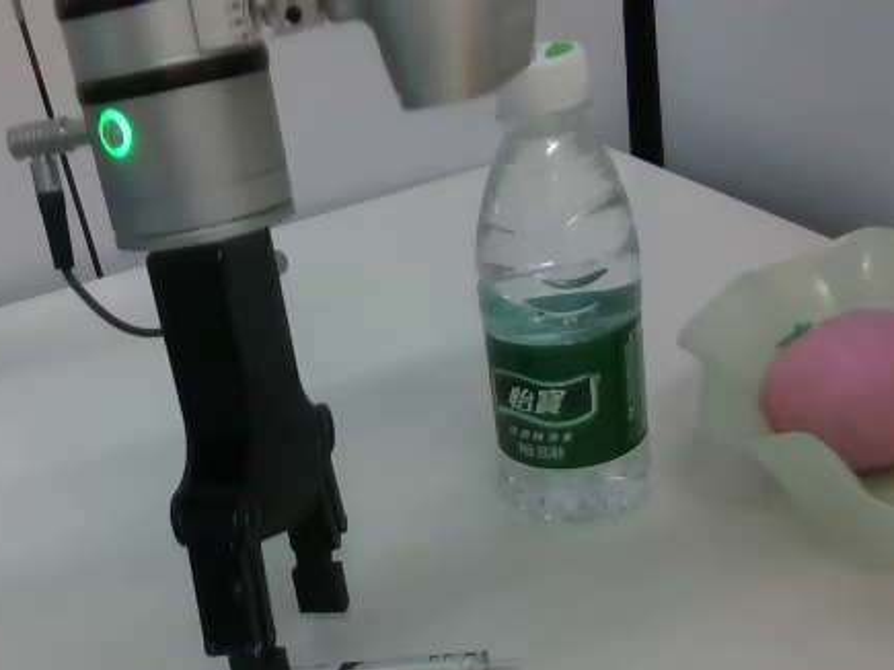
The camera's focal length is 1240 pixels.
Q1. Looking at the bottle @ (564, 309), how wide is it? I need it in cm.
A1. 5.8 centimeters

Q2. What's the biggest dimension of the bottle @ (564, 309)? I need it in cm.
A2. 17.8 centimeters

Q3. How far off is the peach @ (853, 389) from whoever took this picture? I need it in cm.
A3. 45.6 centimeters

